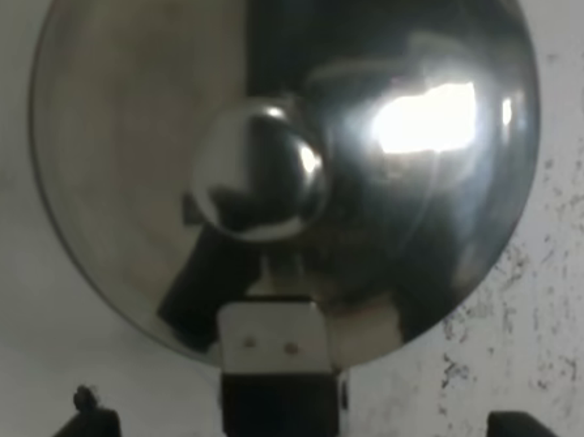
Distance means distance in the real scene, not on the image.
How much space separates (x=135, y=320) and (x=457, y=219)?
5.0 cm

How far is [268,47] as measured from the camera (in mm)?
101

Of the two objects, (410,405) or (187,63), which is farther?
(410,405)

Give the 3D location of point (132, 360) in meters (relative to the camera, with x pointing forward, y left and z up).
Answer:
(0.221, 0.045, -0.040)

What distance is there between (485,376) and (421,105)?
0.12 m

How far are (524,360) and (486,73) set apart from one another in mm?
119

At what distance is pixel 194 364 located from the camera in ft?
0.72

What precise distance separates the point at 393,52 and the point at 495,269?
0.369 feet

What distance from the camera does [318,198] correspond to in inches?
3.84

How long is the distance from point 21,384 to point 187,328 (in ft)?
0.43

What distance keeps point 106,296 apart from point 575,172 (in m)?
0.12

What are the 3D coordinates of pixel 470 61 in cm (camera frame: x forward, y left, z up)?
(10.6, -2.4, 2.1)

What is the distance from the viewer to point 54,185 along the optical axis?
0.12 metres

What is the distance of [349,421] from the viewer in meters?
0.22

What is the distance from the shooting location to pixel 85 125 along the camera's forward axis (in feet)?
0.36

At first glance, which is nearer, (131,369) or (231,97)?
(231,97)

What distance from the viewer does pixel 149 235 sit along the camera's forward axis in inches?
4.36

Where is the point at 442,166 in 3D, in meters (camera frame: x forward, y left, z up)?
(0.106, -0.020, 0.007)

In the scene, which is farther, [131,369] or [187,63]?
[131,369]

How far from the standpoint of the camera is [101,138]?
0.11 m

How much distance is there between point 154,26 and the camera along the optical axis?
10.4 cm
